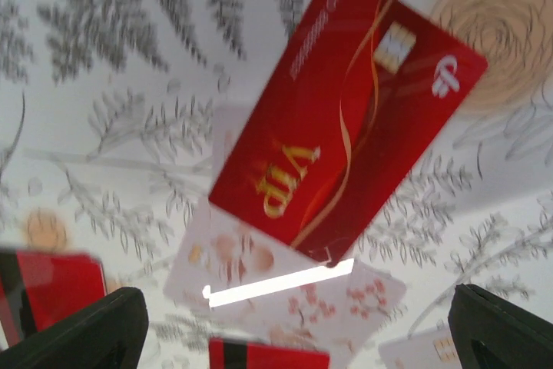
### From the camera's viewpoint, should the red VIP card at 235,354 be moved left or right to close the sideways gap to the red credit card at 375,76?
right

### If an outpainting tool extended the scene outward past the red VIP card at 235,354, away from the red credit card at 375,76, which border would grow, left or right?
left

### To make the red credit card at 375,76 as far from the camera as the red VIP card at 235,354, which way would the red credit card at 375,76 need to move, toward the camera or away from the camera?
away from the camera

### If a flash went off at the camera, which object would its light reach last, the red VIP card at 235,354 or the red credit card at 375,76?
the red VIP card

